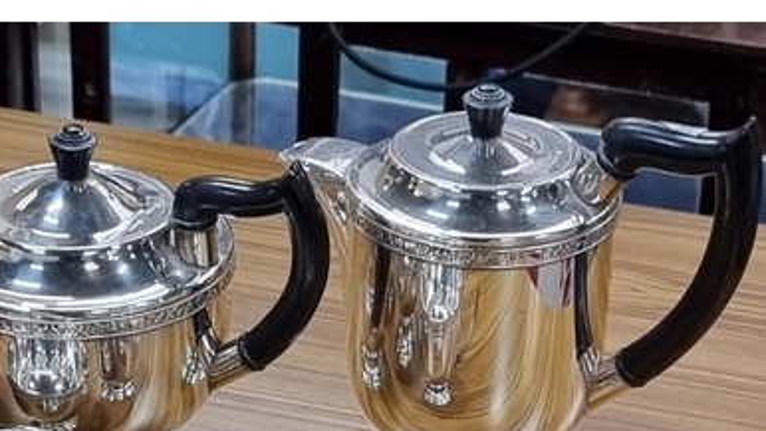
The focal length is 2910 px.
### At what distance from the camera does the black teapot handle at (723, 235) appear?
The estimated depth of the black teapot handle at (723, 235) from the camera is 147 cm.

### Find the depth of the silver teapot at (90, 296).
The silver teapot at (90, 296) has a depth from the camera of 148 cm.

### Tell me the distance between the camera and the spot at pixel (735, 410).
The camera sees the spot at pixel (735, 410) at a depth of 166 cm.

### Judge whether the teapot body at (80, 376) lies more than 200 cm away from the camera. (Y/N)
N

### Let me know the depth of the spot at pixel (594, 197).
The spot at pixel (594, 197) has a depth from the camera of 149 cm.

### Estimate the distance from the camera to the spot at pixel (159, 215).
The estimated depth of the spot at pixel (159, 215) from the camera is 152 cm.

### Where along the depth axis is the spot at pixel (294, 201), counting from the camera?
The spot at pixel (294, 201) sits 149 cm from the camera.

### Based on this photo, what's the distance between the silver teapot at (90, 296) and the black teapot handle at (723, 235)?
The Euclidean distance from the silver teapot at (90, 296) to the black teapot handle at (723, 235) measures 32 cm.

